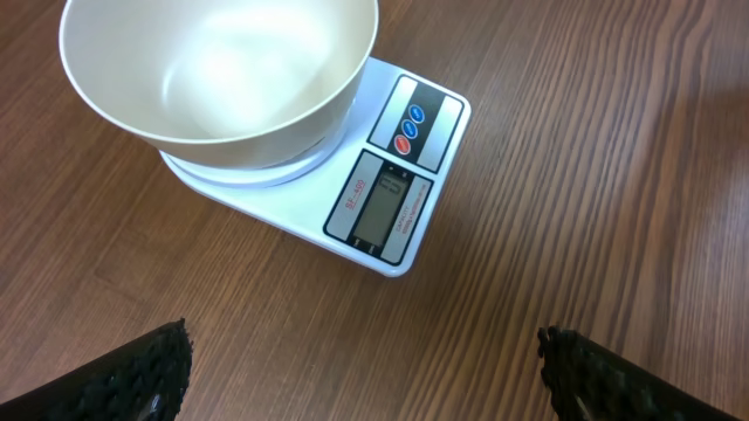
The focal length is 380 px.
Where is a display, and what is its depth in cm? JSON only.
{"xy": [391, 187], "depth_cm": 26.3}
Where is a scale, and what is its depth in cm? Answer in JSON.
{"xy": [349, 197], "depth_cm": 25.6}
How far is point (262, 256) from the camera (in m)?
0.262
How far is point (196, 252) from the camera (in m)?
0.261
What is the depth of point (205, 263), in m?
0.259
